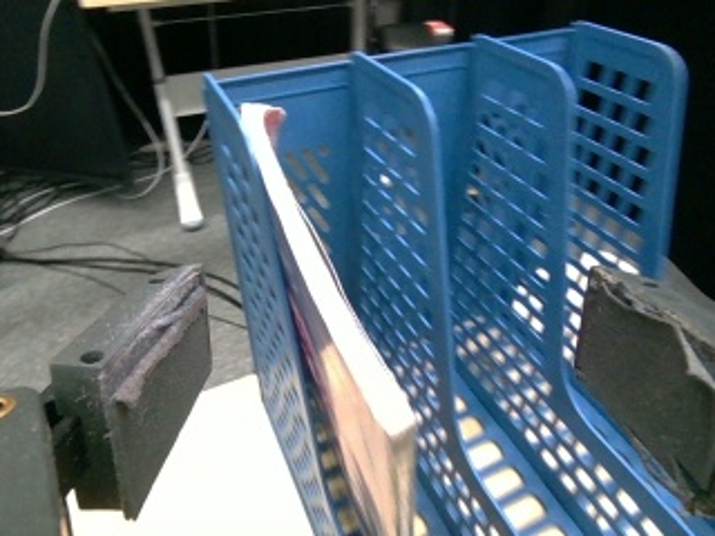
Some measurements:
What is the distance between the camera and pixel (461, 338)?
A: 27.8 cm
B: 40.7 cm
B: 40.7 cm
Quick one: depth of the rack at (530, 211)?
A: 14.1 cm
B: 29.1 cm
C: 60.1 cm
B: 29.1 cm
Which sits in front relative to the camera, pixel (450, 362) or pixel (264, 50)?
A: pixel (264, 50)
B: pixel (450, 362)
B: pixel (450, 362)
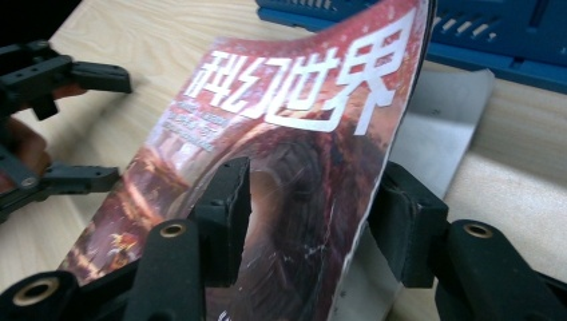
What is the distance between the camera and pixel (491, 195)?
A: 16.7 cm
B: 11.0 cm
B: 11.0 cm
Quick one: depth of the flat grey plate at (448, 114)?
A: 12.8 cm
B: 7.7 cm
A: 12.8 cm
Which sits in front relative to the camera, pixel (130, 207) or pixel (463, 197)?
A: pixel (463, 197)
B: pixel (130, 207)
A: pixel (463, 197)
